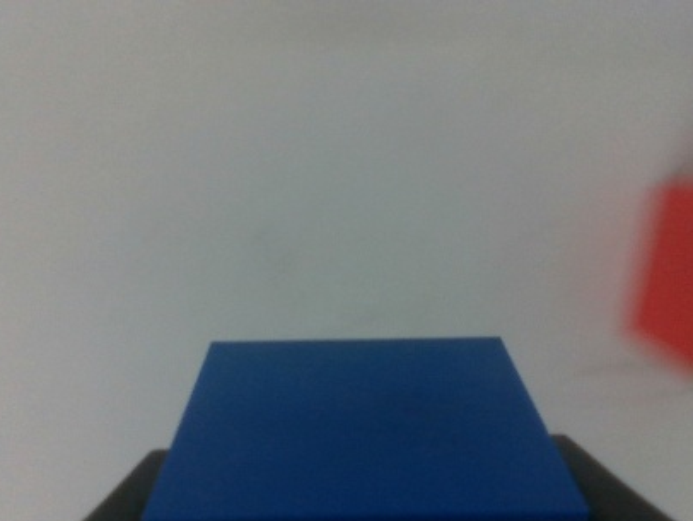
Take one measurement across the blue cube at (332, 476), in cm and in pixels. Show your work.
Real span ≈ 5.4 cm
Endpoints: (159, 476), (569, 476)
Apparent span = 569 - 159 = 410 px
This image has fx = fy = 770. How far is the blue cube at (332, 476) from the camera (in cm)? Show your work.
Depth = focal length * real span / apparent span = 770 * 5.4 / 410 = 10.1 cm
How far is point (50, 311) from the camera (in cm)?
23.1
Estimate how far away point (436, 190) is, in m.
0.234
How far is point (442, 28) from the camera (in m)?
0.221
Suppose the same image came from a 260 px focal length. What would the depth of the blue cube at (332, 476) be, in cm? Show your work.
Depth = focal length * real span / apparent span = 260 * 5.4 / 410 = 3.4 cm
